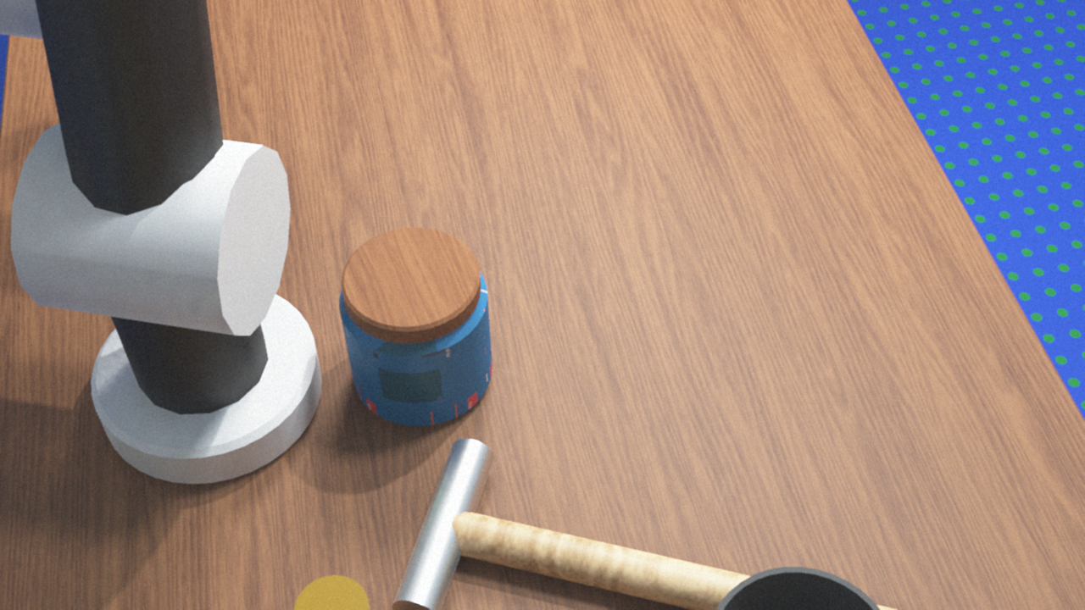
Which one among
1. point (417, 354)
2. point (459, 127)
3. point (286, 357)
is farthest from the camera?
point (459, 127)

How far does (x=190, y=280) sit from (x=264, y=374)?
147 millimetres

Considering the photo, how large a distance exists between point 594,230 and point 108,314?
353 millimetres

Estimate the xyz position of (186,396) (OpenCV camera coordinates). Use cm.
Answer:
(-20.9, 5.4, 78.9)

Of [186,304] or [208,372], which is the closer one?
[186,304]

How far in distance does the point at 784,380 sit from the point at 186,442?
0.371 meters

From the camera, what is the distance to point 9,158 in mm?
999

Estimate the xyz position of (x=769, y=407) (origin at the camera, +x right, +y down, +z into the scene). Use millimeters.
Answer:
(142, 64, 843)

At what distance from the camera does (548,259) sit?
0.927 meters

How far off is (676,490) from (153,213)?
342 mm

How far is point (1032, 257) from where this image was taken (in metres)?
1.807

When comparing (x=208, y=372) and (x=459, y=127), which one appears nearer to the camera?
(x=208, y=372)

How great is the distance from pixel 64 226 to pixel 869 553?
1.571 ft

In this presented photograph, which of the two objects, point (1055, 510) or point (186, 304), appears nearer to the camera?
point (186, 304)

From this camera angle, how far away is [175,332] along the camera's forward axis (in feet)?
2.441

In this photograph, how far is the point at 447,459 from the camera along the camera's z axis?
79.8 centimetres

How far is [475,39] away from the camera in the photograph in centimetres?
108.2

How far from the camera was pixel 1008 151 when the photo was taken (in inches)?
76.42

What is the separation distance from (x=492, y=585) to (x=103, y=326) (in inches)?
12.87

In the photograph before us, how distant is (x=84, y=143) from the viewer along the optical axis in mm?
665

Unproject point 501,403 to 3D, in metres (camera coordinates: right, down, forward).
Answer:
(-0.026, 0.062, 0.848)

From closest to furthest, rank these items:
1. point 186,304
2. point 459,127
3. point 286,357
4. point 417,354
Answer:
point 186,304
point 417,354
point 286,357
point 459,127

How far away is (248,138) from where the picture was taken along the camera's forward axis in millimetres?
1010
